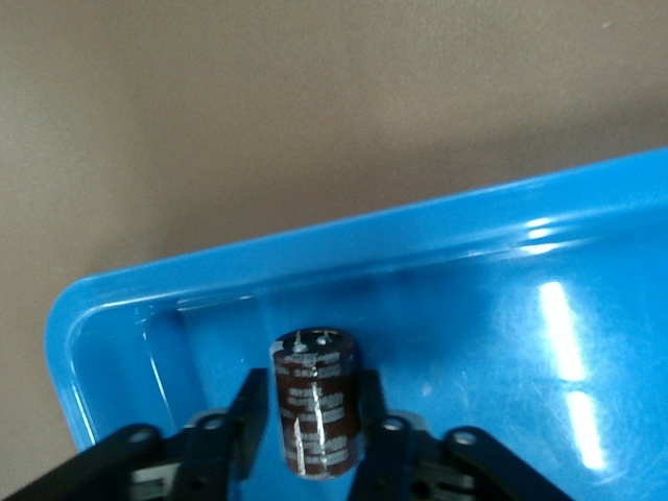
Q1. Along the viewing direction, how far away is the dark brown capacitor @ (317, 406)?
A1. 13.5 cm

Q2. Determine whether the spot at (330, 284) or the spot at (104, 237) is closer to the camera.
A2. the spot at (330, 284)

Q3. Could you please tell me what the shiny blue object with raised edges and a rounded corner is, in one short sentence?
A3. It is a blue plastic tray.

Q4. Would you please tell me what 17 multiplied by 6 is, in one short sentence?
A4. 17 multiplied by 6 is 102.

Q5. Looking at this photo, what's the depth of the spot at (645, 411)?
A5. 13.6 cm

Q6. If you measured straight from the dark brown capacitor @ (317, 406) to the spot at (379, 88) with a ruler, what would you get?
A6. 11.0 cm

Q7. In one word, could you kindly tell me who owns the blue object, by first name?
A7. Unknown; the photo can't show who owns it.

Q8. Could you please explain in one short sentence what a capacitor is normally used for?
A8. A capacitor is normally used to store and release electrical energy in a circuit.

